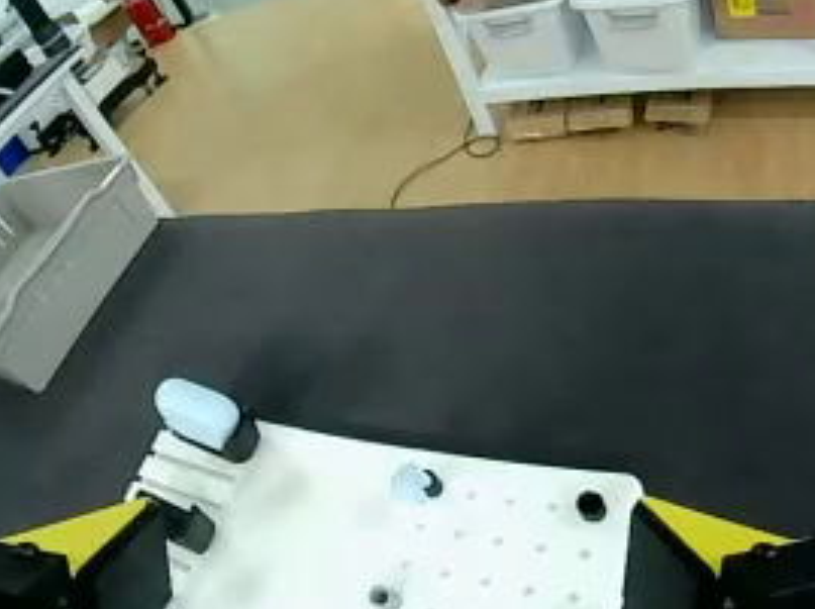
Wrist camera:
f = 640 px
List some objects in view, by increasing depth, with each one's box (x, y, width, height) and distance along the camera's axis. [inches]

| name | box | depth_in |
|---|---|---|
| cardboard box | [642, 91, 70, 36] | 60.0 |
| cardboard box | [567, 94, 69, 39] | 64.3 |
| cardboard box | [503, 100, 64, 42] | 68.7 |

